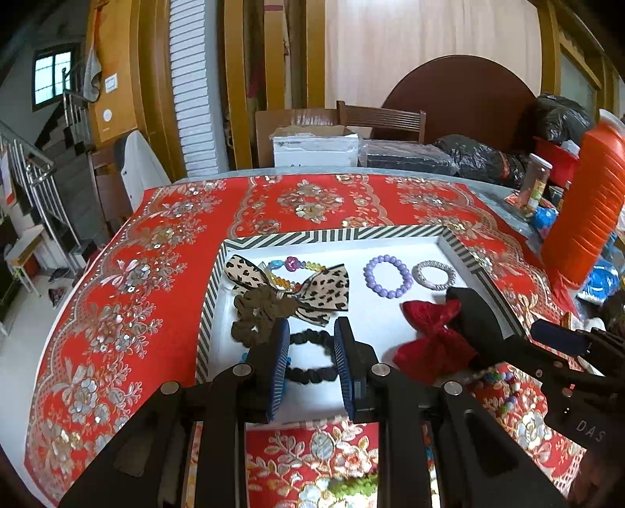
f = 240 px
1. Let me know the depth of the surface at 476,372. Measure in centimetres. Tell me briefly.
The surface at 476,372 has a depth from the camera of 16.8 cm.
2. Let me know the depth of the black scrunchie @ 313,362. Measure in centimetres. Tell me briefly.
The black scrunchie @ 313,362 has a depth from the camera of 21.4 cm.
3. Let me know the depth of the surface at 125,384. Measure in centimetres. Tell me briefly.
The surface at 125,384 has a depth from the camera of 17.5 cm.
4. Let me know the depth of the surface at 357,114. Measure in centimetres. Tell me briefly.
The surface at 357,114 has a depth from the camera of 81.4 cm.
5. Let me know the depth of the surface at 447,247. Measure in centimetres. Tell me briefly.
The surface at 447,247 has a depth from the camera of 32.7 cm.
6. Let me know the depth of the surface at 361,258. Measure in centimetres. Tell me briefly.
The surface at 361,258 has a depth from the camera of 32.4 cm.
